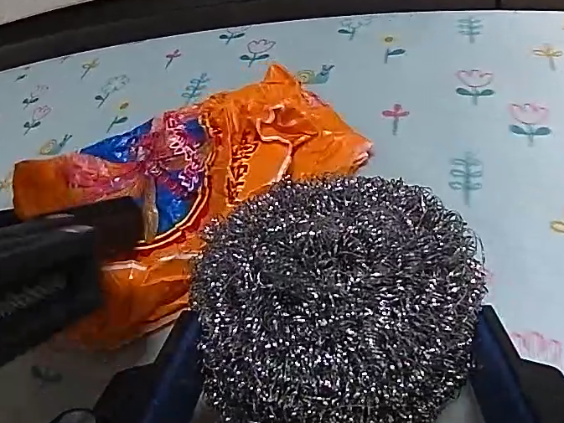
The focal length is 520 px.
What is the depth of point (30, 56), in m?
0.32
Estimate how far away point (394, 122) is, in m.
0.20
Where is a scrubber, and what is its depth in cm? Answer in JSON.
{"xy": [338, 312], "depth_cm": 10.6}
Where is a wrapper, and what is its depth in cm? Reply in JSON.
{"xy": [200, 174], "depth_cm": 17.0}
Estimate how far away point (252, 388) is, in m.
0.10
